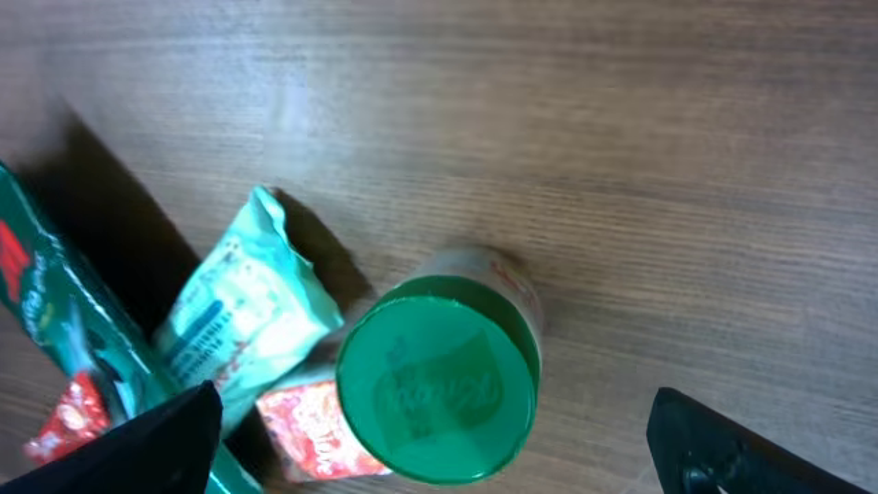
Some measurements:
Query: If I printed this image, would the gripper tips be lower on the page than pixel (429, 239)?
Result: Yes.
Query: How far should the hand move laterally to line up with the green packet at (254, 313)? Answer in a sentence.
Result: The left-right offset of the green packet at (254, 313) with respect to the end effector is 0.090 m to the left.
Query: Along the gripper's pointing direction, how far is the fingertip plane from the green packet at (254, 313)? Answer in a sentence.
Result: In the pointing direction, the distance still to close between the jaws and the green packet at (254, 313) is 0.113 m.
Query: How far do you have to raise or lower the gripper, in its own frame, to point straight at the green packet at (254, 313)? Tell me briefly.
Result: Move the gripper 0.051 m down.
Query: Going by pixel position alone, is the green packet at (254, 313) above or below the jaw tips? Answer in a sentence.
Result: In the photo, the green packet at (254, 313) is above the jaw tips.
